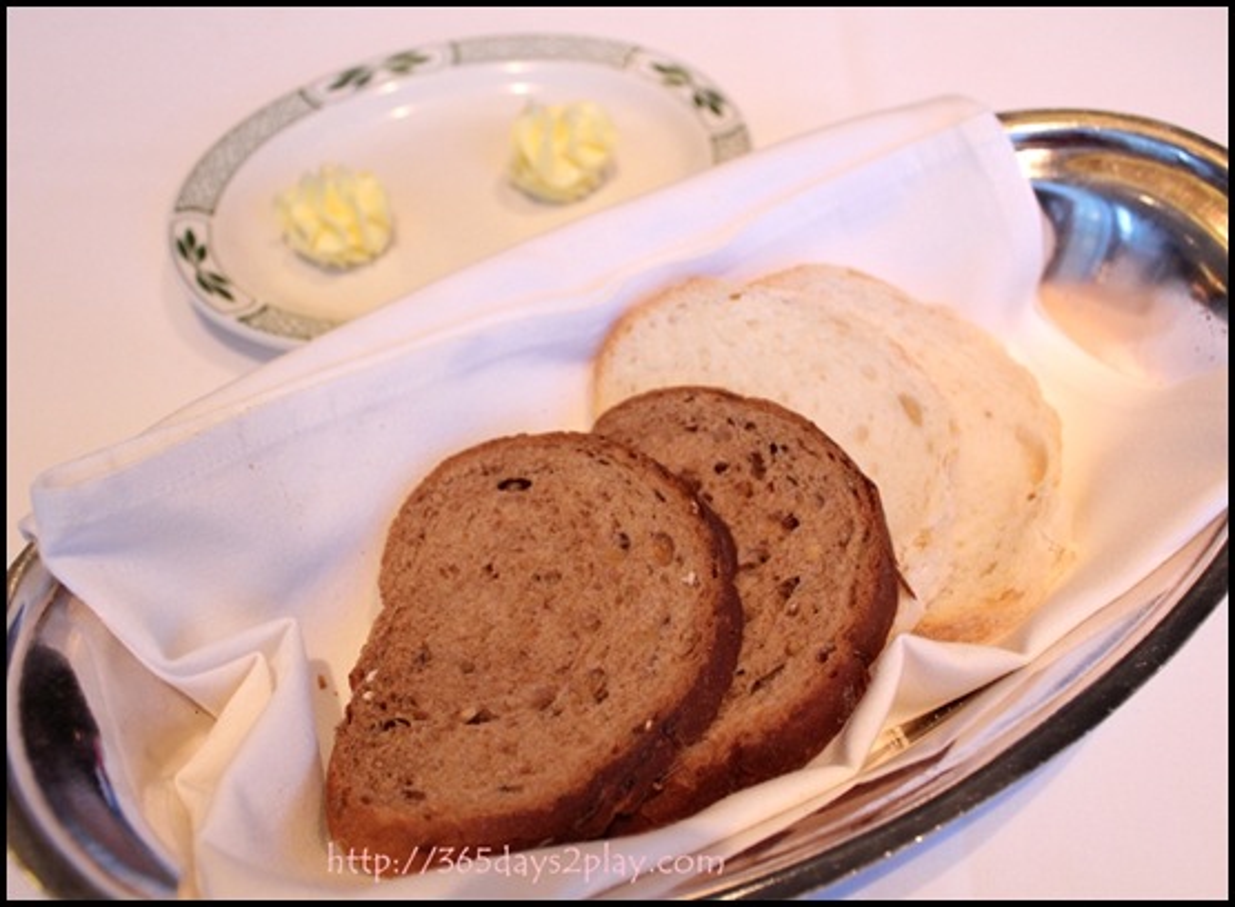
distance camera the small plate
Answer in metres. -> 0.566 meters
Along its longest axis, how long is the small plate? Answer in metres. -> 0.184 meters
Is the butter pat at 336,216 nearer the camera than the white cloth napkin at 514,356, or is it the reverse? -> the white cloth napkin
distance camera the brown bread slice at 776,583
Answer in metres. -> 0.386 meters
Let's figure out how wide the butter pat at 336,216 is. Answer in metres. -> 0.036 meters
